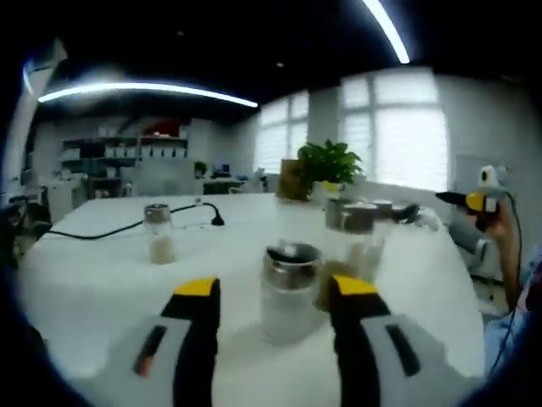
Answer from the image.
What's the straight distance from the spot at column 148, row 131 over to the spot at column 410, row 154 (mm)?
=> 5728 mm
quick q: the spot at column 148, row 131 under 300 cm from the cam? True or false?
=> False
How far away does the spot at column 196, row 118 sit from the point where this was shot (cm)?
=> 450.5 cm
